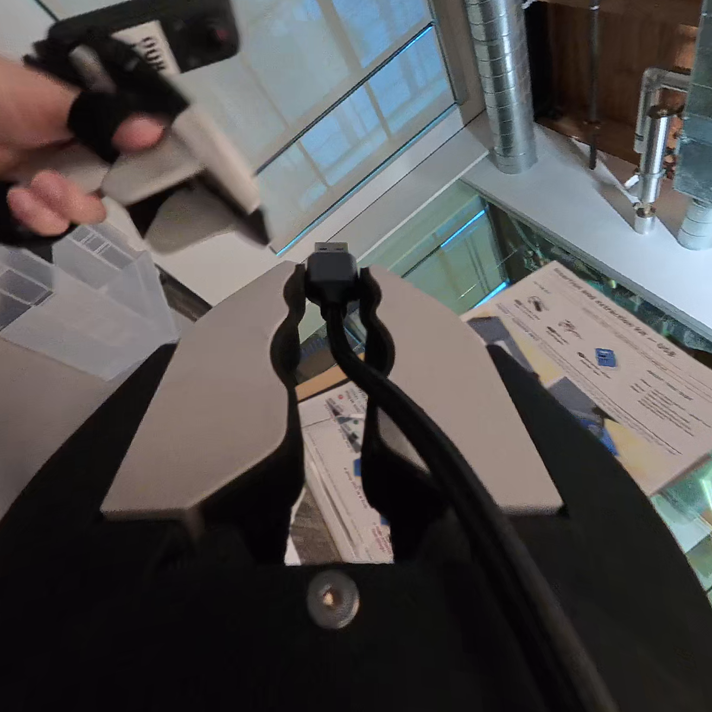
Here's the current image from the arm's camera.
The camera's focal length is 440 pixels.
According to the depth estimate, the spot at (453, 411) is 8.2 cm from the camera.
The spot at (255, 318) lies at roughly 10.2 cm from the camera.
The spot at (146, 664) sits 5.0 cm from the camera.
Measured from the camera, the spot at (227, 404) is 8.2 cm away.
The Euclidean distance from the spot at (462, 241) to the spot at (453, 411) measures 512.6 cm.
